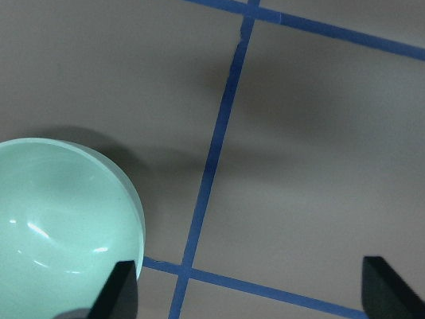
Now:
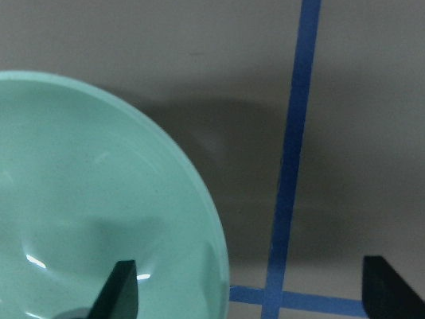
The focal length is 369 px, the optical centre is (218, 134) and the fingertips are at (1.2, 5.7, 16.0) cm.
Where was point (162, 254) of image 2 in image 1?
[115, 238]
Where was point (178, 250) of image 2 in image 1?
[121, 240]
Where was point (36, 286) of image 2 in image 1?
[40, 246]
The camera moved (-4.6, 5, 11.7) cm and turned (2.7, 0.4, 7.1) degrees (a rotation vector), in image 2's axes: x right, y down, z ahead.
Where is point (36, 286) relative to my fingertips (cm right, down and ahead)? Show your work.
In image 1: (40, 246)
Lens distortion: small
Without the rotation = (40, 246) rotated by (-2.7, -0.4, -7.1) degrees = (50, 288)
Parallax in x = 50 - 36 = 14 px
Pixels from centre = 50 - 218 = -168 px
Depth = (focal length * move right - pixels from centre * move ahead) / parallax = (369 * (-4.6) - (-168) * 11.7) / 14 = (-1697.4 - (-1965.6)) / 14 = 268.2 / 14 = 19.2 cm
Right of the camera = (x - centre x) * depth / focal length = (36 - 218) * 19.2 / 369 = -9.5 cm
Down from the camera = (y - centre y) * depth / focal length = (286 - 134) * 19.2 / 369 = 7.9 cm
From the fingertips = (right, down, depth) - fingertips = (-9.5, 7.9, 19.2) - (1.2, 5.7, 16.0) = (-10.7, 2.2, 3.2) cm
Is that point where the fingertips would close? no
